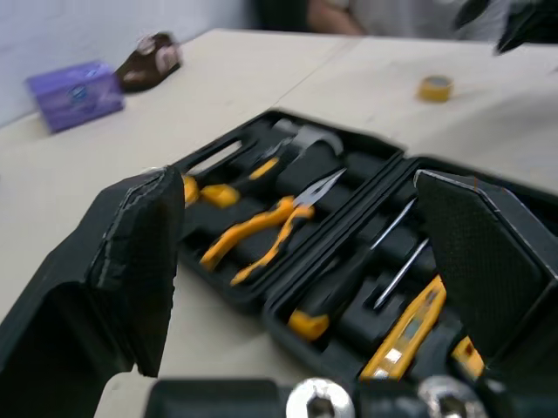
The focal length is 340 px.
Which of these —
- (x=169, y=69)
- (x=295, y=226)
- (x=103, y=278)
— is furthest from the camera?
(x=169, y=69)

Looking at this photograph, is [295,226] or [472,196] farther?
[295,226]

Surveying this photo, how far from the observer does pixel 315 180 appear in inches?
11.98

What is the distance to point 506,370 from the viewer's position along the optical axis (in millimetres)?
66

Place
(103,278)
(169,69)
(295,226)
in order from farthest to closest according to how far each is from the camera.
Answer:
(169,69) → (295,226) → (103,278)

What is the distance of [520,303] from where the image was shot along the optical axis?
60 mm

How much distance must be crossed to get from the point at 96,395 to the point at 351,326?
167 millimetres

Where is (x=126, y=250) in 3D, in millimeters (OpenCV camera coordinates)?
(-27, 7, 61)

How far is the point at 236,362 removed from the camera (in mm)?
219

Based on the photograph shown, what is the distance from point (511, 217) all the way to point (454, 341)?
0.516 ft

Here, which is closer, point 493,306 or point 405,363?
point 493,306

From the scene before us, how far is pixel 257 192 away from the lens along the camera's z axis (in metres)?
0.312

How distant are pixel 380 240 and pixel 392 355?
0.081 meters

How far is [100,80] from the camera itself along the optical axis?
53.8 centimetres

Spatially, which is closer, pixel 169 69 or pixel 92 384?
pixel 92 384

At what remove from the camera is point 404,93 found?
0.477 m

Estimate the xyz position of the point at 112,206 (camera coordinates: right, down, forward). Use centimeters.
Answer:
(-3.2, 0.0, 6.6)

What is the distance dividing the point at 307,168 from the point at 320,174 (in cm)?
1.6

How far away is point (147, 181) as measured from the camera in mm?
77

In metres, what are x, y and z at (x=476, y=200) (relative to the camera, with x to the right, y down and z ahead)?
(0.041, -0.002, 0.070)

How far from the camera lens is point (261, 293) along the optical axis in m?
0.223

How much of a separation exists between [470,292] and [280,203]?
0.217 m

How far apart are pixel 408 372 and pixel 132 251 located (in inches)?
6.89
